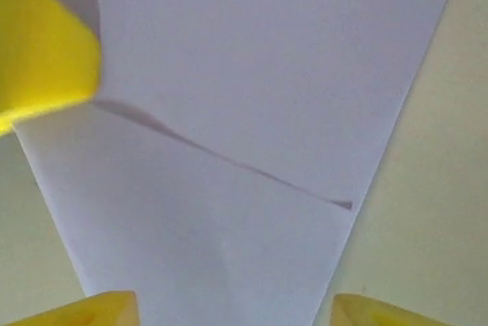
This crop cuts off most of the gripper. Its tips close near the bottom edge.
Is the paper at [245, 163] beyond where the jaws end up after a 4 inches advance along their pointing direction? No.
